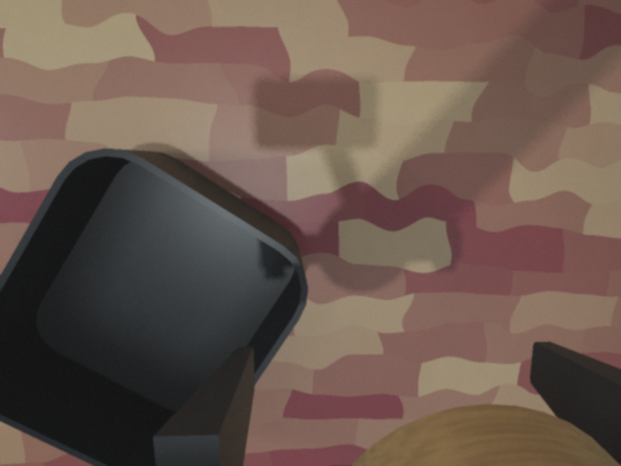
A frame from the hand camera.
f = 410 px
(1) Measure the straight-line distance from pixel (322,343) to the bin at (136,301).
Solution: That's roughly 125 millimetres.
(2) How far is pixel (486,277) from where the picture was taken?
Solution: 280 millimetres from the camera.
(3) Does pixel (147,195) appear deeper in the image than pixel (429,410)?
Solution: no
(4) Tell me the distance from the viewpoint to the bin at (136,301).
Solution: That's 260 millimetres.
